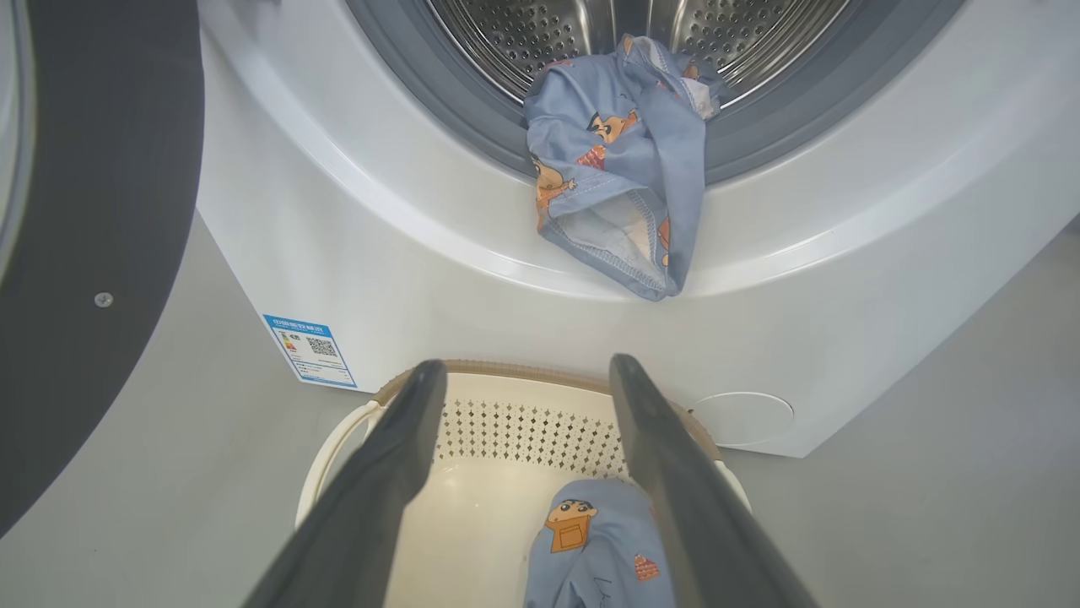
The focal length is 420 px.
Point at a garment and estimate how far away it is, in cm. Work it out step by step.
Location: (620, 106)
Opposite edges: (589, 264), (639, 37)
Span in the image = √((639 − 589)² + (264 − 37)²) = 232 px
Actual span ≈ 16.3 cm
Depth = focal length × actual span / span in the image = 420 × 16.3 / 232 = 29.5 cm
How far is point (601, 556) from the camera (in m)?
0.339
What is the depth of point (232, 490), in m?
0.430
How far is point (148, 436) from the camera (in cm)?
45.9
